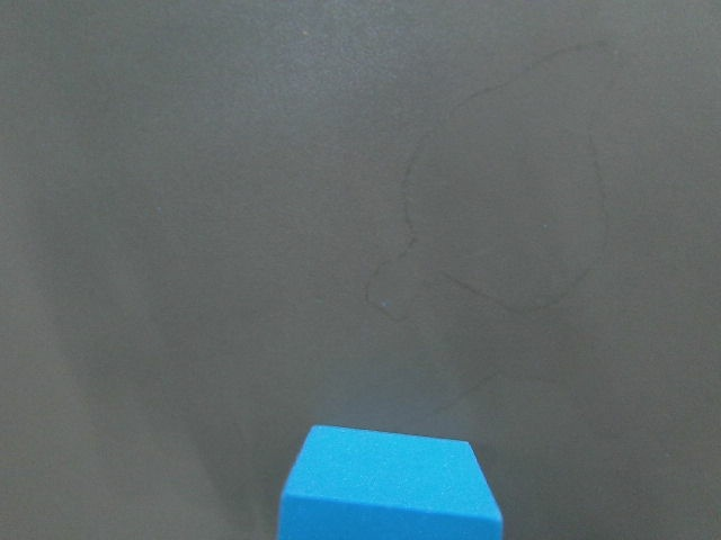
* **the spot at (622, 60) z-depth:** 0.16m
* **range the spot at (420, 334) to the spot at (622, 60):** 0.11m
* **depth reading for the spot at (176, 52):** 0.17m
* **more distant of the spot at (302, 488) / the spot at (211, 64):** the spot at (211, 64)
